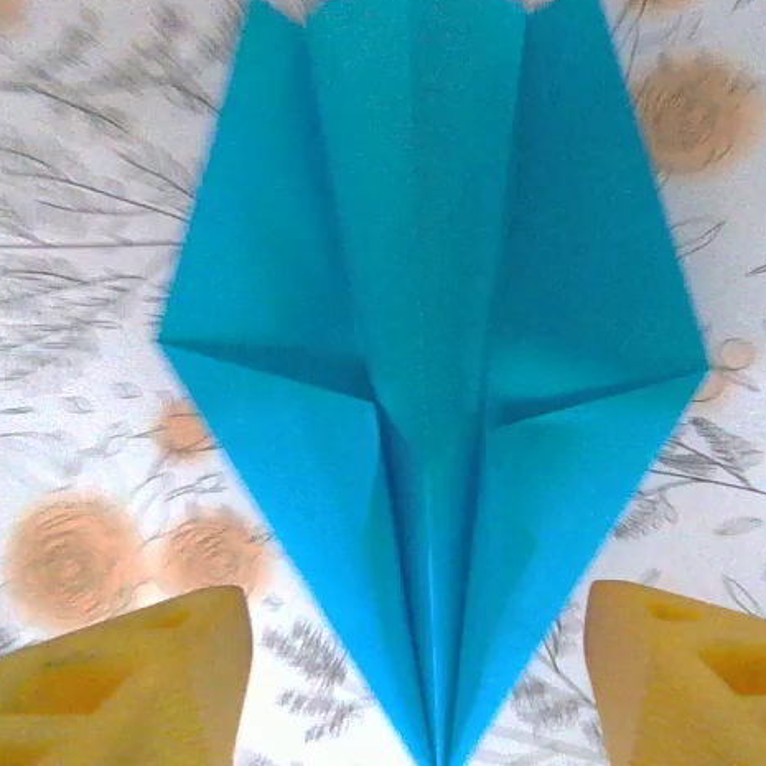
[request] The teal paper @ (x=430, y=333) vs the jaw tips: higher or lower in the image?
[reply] The teal paper @ (x=430, y=333) is higher in the image.
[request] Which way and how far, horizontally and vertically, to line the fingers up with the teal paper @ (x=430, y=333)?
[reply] The offset is 0.4 cm right and 1.6 cm up.
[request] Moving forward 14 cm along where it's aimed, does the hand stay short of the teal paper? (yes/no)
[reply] No.
